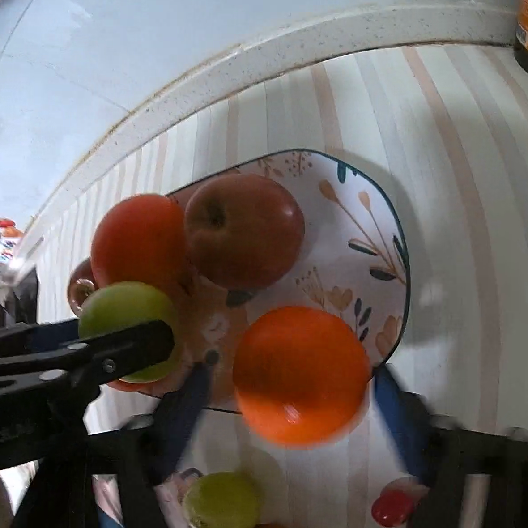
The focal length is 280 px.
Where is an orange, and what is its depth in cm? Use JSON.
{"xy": [300, 369], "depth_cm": 8.7}
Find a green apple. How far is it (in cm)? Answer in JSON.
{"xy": [223, 504], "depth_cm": 13.7}
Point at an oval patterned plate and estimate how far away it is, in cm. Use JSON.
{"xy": [350, 270], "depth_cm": 15.2}
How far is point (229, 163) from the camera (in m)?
0.206
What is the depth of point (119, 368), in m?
0.086
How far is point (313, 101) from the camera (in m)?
0.179
